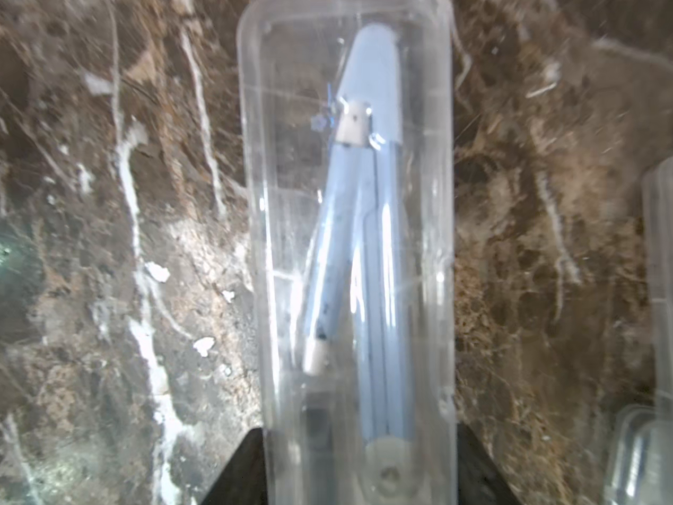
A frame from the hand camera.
What distance separates point x=490, y=91 from the camera?
A) 0.048 m
B) 0.084 m
C) 0.147 m

C

Distance of point x=198, y=75 from the lens?
A) 0.078 m
B) 0.350 m
C) 0.165 m
D) 0.741 m

C

Estimate how far from the lens point x=159, y=170 is.
A) 0.356 m
B) 1.555 m
C) 0.744 m
D) 0.171 m

D

Compute the depth of point x=610, y=319 in camera coordinates.
A) 0.254 m
B) 0.145 m

B

How far is point x=573, y=238 from me, looking through this camera?
A) 0.086 m
B) 0.146 m

B

Tell me how far into the scene point x=78, y=407 sits, measured from the camera.
A) 0.183 m
B) 0.397 m

A

Less than 0.077 m from the camera: is that where point x=645, y=16 is?
A) No
B) Yes

A

